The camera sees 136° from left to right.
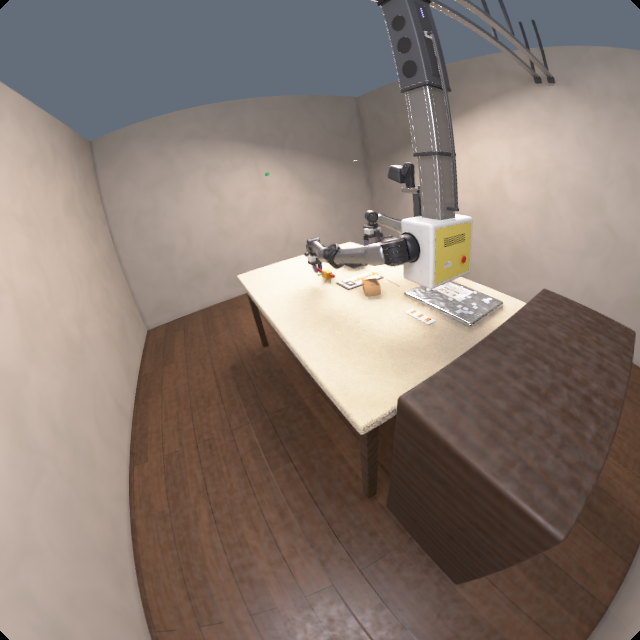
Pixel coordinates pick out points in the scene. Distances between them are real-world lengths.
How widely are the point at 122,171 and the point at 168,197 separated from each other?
763 millimetres

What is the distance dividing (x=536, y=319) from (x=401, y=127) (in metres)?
3.386

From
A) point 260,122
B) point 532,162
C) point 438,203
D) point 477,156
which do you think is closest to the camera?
point 438,203

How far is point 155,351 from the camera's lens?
2778 millimetres

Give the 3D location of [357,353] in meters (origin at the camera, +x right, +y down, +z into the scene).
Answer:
(0.151, 0.135, 1.069)

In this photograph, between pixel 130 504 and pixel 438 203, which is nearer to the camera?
pixel 438 203

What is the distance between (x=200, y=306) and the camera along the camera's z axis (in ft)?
11.812

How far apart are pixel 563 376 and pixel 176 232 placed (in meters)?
3.848

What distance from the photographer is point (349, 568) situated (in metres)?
0.846

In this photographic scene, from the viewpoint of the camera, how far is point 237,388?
2.076 meters

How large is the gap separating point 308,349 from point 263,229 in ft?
9.623

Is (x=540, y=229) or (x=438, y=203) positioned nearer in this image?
(x=438, y=203)

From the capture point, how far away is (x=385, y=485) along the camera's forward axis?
1215 mm

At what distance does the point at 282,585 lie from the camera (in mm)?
791

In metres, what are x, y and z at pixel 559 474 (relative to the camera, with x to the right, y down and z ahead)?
(0.530, 0.342, 0.353)

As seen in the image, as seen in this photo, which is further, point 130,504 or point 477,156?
point 477,156

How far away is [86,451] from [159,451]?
600 millimetres

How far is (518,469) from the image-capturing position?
0.409 m

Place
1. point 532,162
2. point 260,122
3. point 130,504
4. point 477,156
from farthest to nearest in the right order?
point 260,122 > point 477,156 > point 532,162 > point 130,504

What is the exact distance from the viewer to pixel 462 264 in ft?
3.493

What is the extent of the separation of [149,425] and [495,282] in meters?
3.824

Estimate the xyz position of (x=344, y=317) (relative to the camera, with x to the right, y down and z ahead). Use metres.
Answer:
(0.122, -0.012, 1.333)

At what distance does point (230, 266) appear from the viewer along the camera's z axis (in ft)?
11.791
